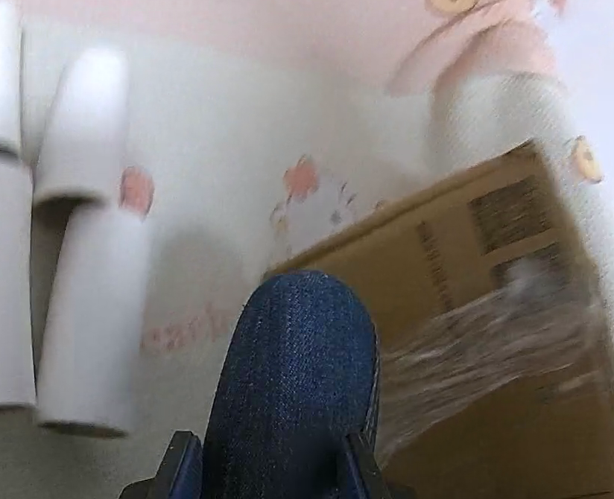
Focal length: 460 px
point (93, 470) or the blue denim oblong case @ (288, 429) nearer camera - The blue denim oblong case @ (288, 429).
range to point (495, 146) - 18.1 in.
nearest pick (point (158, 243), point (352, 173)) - Point (158, 243).
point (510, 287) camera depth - 6.9 in.
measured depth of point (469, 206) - 7.7 in.
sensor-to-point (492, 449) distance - 6.8 in.
